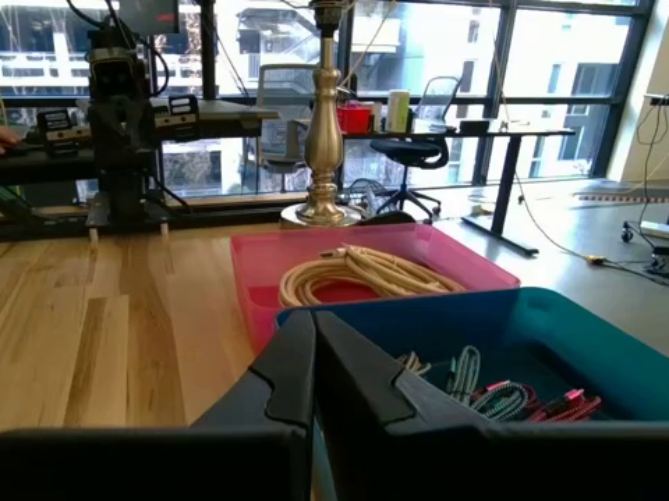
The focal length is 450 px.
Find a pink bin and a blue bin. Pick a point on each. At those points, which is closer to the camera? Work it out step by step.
Pink bin: pixel (268, 252), depth ≈ 55.4 cm
Blue bin: pixel (552, 348), depth ≈ 39.6 cm
Depths: 39.6 < 55.4
Answer: blue bin
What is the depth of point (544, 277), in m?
2.522
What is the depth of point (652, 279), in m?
2.517
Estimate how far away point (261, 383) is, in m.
0.069
